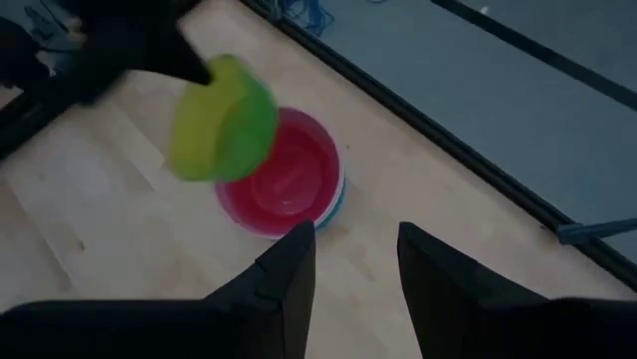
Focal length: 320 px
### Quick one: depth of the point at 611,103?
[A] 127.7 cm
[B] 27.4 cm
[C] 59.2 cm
A

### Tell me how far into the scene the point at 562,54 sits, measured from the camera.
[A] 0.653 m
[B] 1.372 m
B

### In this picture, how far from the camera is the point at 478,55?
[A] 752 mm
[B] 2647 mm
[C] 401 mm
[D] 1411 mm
D

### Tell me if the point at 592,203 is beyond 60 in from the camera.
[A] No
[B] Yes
A

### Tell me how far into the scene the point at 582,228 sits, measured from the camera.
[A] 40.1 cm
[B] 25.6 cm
A

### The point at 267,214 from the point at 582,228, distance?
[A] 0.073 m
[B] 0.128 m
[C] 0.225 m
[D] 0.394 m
D

